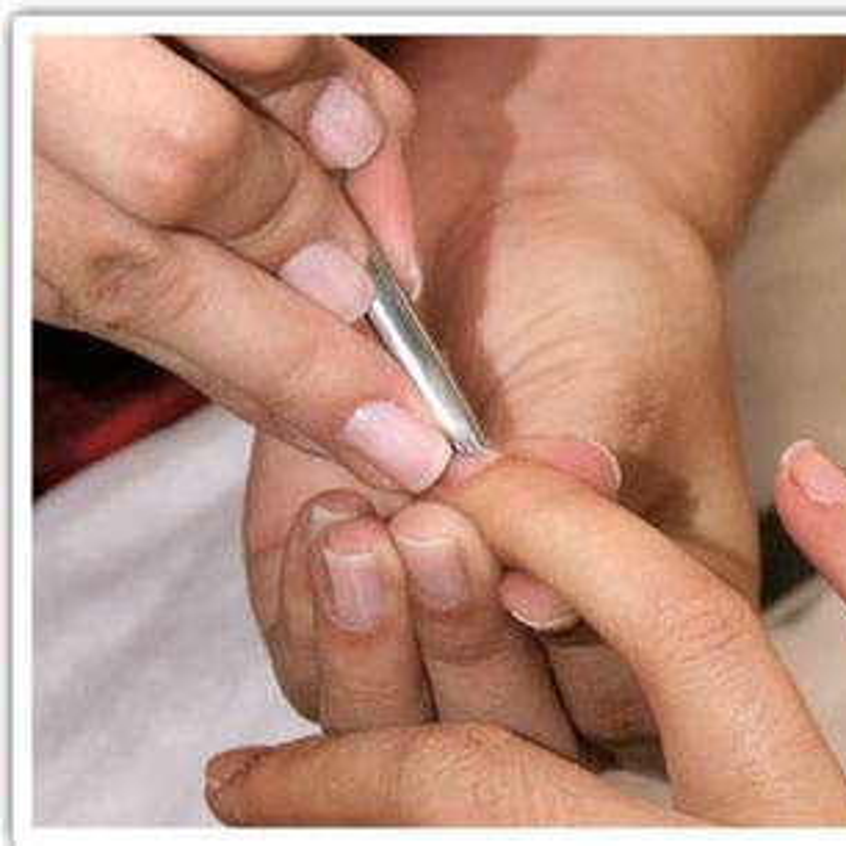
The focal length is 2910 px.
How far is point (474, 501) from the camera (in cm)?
42.8
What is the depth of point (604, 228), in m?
0.493
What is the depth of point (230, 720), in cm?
48.7
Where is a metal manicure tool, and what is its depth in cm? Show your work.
Location: (418, 349)
Edge pixels: (338, 175), (474, 454)
Span in the image = √((474 − 338)² + (454 − 175)²) = 310 px
True span ≈ 4.6 cm
Distance = focal length × true span ÷ span in the image = 2910 × 4.6 ÷ 310 = 43.2 cm
